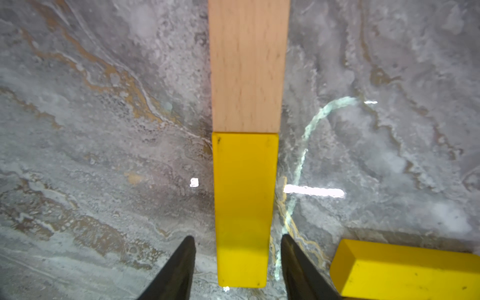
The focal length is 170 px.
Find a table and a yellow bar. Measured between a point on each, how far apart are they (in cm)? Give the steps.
Table: pixel (389, 77), depth ≈ 7.9 cm
Yellow bar: pixel (244, 208), depth ≈ 8.5 cm
Gap across the image ≈ 9.0 cm
Depth gap = 8.5 − 7.9 = 0.6 cm
Distance = √(gap across the image² + depth gap²) = √(9.0² + 0.6²) = 9.0 cm
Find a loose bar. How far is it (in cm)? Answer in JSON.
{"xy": [405, 270], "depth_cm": 9.5}
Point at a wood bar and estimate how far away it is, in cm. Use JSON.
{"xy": [248, 64], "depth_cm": 6.5}
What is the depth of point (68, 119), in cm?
8.8
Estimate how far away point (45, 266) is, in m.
0.122
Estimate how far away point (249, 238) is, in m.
0.091
